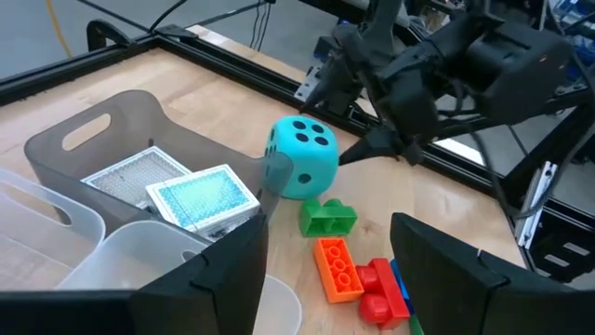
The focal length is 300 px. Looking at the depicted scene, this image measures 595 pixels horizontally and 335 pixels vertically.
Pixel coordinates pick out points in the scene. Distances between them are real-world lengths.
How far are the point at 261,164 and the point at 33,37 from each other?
242.5 centimetres

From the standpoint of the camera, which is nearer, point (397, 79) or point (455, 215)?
point (397, 79)

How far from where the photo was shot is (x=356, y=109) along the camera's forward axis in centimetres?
57.8

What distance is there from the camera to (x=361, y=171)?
492 mm

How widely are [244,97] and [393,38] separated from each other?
0.273m

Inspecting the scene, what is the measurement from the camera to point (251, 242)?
82mm

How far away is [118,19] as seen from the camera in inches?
98.46

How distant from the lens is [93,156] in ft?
0.972

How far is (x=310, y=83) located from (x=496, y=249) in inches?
17.44

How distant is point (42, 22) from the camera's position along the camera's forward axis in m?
2.060

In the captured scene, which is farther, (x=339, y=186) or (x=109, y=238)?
(x=339, y=186)

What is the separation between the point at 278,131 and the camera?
0.363m

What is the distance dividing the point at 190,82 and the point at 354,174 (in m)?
0.324

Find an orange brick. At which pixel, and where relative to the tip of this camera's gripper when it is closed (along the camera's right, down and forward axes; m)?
(337,267), offset (0.029, 0.081, 0.204)

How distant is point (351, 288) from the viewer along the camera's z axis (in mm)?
307

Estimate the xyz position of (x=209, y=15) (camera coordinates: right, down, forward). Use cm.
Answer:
(-96.9, -166.9, 320.9)

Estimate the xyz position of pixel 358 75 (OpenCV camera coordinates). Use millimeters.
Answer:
(64, -104, 330)
